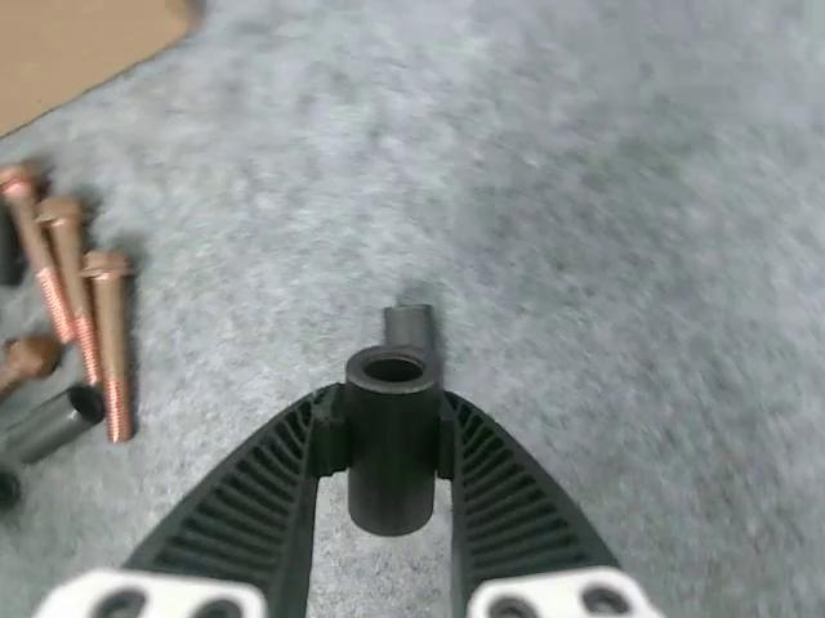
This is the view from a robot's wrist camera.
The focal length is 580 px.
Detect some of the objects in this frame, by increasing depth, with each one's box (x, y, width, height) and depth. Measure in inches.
brown cardboard piece: [0, 0, 197, 135]; 7.9 in
copper bolt: [80, 251, 53, 192]; 8.6 in
copper bolt: [0, 335, 61, 63]; 8.8 in
copper bolt: [37, 197, 64, 188]; 8.8 in
copper bolt: [0, 165, 75, 179]; 9.0 in

